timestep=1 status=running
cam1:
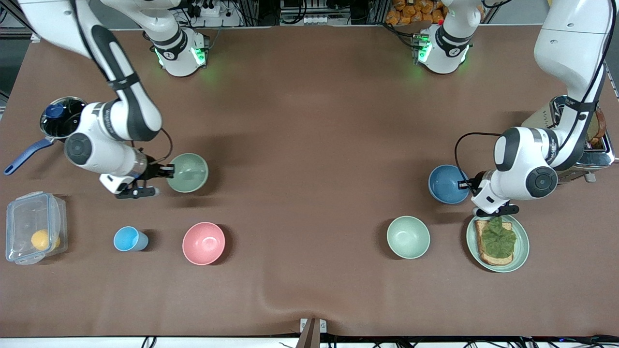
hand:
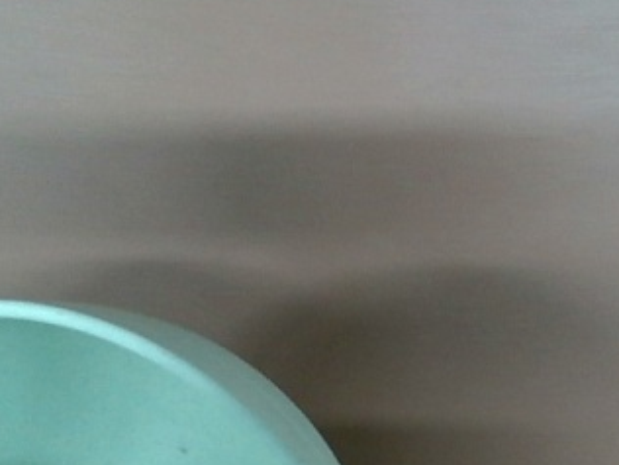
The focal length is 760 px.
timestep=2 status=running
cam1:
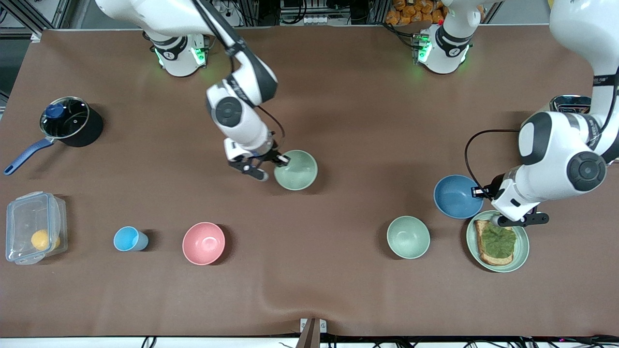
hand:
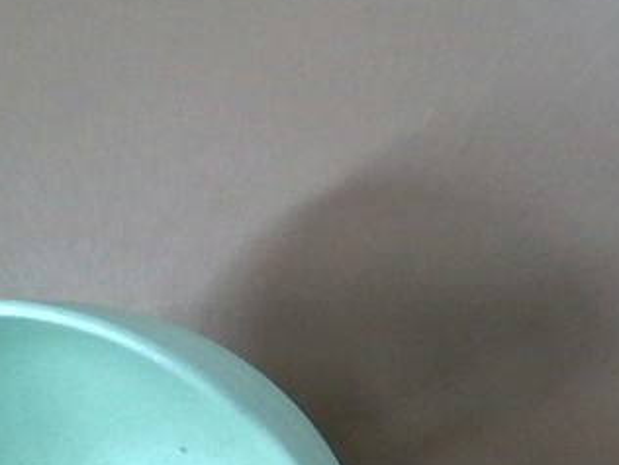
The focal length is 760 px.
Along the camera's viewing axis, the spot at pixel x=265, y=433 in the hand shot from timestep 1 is 0.135 meters out.
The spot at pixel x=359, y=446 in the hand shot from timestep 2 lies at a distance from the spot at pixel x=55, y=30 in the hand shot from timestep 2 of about 0.153 meters.
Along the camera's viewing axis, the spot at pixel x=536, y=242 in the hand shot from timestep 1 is 0.203 meters out.
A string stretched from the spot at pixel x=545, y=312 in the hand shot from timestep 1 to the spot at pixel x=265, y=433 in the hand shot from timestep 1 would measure 0.103 meters.
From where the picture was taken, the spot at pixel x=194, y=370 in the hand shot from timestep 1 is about 0.133 meters away.
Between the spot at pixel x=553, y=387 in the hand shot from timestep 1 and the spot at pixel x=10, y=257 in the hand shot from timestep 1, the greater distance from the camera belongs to the spot at pixel x=10, y=257 in the hand shot from timestep 1.
